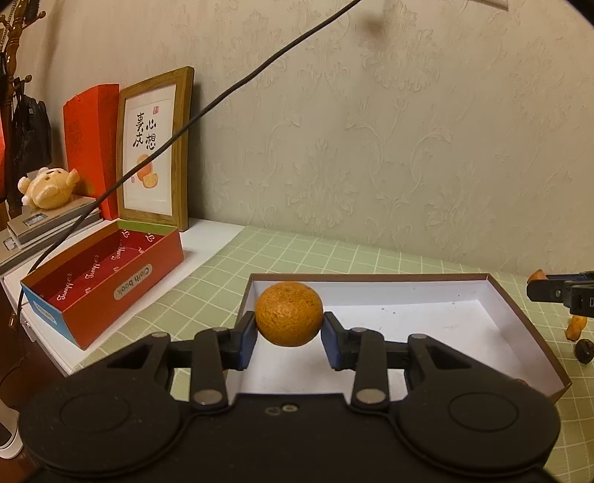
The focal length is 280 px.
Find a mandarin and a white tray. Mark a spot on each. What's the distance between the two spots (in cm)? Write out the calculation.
Mandarin: pixel (289, 314), depth ≈ 13.6 cm
White tray: pixel (520, 316), depth ≈ 24.3 cm
Gap across the image ≈ 28.2 cm
Depth gap = 24.3 − 13.6 = 10.7 cm
Total distance = √(gap across the image² + depth gap²) = √(28.2² + 10.7²) = 30.2 cm
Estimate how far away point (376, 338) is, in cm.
9.7
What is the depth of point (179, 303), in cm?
33.7
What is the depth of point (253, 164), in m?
0.53
